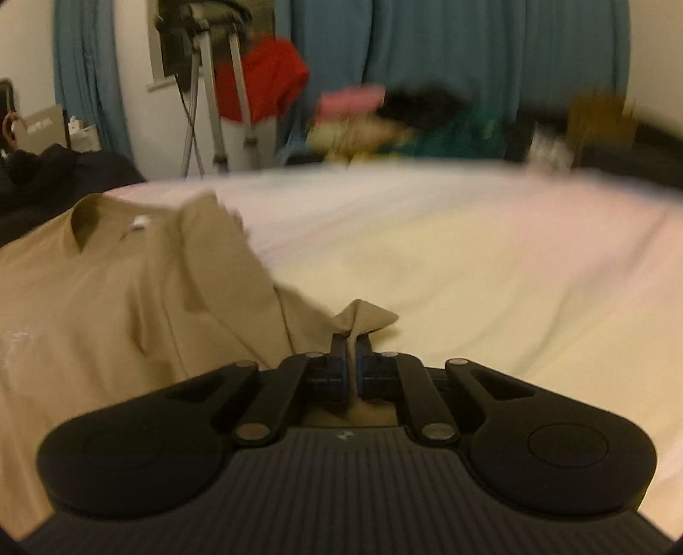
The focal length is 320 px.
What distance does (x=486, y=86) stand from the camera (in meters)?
1.110

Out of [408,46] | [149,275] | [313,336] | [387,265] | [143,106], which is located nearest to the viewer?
[313,336]

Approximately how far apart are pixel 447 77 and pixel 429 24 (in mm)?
243

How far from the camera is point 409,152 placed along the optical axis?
2.918ft

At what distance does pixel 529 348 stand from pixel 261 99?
3.393 ft

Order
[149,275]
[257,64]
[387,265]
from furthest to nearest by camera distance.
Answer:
[257,64], [387,265], [149,275]

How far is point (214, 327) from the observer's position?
0.140 metres

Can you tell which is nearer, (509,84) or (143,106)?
(509,84)

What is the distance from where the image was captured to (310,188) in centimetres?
36.1

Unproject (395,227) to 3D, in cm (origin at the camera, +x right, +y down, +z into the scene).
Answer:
(3.9, -3.1, 25.9)

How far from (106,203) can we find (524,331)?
39.2cm

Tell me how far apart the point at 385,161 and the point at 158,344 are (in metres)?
0.849

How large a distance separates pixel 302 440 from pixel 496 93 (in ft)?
4.838

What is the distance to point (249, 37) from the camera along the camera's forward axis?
879mm

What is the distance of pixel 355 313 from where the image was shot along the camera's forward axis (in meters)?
0.145

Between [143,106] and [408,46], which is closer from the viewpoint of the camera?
[408,46]

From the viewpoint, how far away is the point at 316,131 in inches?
41.74

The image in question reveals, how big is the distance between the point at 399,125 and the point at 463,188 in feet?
2.458

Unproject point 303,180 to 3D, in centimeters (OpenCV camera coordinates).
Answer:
(-5.4, -10.5, 38.3)

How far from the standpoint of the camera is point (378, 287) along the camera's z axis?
0.212 meters

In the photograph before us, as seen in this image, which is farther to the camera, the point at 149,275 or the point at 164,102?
the point at 164,102

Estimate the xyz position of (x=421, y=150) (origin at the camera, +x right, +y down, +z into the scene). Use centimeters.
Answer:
(21.9, -34.2, 88.3)

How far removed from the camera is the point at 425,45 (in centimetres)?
102.9
